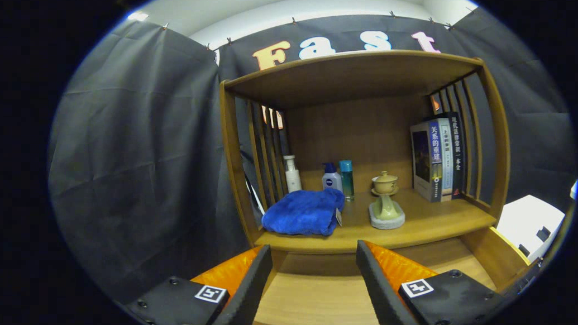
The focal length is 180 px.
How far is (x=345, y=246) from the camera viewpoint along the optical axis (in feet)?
0.986

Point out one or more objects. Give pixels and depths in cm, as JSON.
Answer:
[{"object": "upright books", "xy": [441, 158], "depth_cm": 36.0}, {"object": "folded blue fleece towel", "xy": [302, 212], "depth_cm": 39.3}, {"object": "open drawer", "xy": [318, 300], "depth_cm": 24.5}]

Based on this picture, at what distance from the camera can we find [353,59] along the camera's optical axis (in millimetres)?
291

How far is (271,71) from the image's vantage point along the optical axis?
33.3 centimetres

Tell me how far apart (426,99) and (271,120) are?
1.909ft

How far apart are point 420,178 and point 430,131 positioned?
193mm

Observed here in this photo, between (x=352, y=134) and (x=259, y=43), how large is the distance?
1300mm

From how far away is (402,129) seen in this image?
1.822 feet

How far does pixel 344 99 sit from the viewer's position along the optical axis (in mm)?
586

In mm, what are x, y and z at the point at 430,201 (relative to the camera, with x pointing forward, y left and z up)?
(392, -395, -121)

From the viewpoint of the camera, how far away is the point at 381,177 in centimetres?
54.8

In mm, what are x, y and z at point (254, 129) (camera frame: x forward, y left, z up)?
(457, 90, 96)

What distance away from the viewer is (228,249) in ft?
3.275

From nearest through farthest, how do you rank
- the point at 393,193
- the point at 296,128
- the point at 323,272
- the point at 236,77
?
1. the point at 323,272
2. the point at 393,193
3. the point at 296,128
4. the point at 236,77

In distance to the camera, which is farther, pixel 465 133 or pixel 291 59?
pixel 291 59

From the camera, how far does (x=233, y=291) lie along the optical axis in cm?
7.1

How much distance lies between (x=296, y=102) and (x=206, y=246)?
93.1 centimetres

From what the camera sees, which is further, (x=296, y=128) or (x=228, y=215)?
(x=228, y=215)
